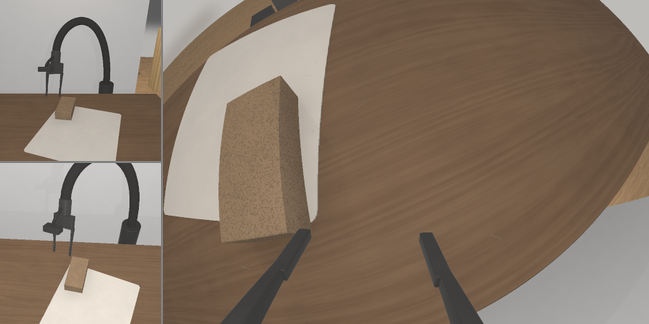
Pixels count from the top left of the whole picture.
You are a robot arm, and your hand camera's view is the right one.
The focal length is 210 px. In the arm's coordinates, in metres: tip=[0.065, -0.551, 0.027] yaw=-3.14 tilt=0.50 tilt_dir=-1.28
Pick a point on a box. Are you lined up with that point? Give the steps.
Box: pixel (262, 167)
Spot straight below the gripper: (372, 235)
Error right in the image: about -0.077 m
Error up in the image: about 0.043 m
Image right, in the arm's axes = (cos(yaw), sin(yaw)) = (cos(-3.14), sin(-3.14)) = (-1.000, -0.002)
Image up, in the arm's axes = (-sin(yaw), cos(yaw)) = (0.002, -1.000)
Move = error right * image right + error up * image up = -0.077 * (-1.000, -0.002) + 0.043 * (0.002, -1.000) = (0.077, -0.043) m
Target = tip + move = (0.065, -0.551) + (0.077, -0.043) = (0.142, -0.594) m
Length of the move = sqrt(0.077^2 + (-0.043)^2) = 0.088 m
Lined up (within 0.02 m)? 0.088 >= 0.02, so no
